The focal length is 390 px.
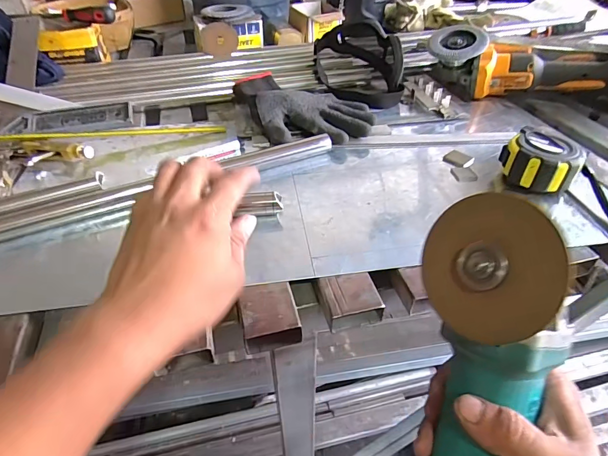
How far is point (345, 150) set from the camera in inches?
21.19

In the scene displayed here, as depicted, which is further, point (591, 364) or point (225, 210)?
point (591, 364)

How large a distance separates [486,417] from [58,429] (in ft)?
0.790

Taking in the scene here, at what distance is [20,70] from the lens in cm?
61.2

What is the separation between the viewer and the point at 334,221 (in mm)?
425

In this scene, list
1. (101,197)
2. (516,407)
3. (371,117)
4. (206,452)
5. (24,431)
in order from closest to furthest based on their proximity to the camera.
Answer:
(24,431) < (516,407) < (101,197) < (371,117) < (206,452)

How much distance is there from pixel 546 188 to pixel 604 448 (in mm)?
1004

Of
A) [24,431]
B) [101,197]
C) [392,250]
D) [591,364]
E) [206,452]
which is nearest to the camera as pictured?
[24,431]

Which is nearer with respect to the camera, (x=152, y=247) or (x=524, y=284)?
(x=524, y=284)

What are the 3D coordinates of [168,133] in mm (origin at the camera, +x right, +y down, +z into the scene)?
(-202, -141, 574)

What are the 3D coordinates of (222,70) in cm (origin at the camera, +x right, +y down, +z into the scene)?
(-14.7, -28.3, 69.3)

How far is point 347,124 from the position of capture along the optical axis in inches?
21.66

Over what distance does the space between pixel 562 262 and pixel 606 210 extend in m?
0.288

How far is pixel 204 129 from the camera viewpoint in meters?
0.581

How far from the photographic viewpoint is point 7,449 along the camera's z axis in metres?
0.197

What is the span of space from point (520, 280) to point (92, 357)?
0.821 ft

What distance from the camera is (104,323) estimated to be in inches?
9.40

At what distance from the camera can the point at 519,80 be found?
2.026 feet

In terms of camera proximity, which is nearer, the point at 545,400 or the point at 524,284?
the point at 524,284

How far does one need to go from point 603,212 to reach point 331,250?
0.975 ft

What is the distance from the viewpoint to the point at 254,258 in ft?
1.245

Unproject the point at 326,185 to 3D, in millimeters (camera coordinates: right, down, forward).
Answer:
(28, -53, 478)

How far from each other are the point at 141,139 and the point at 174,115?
0.279 feet
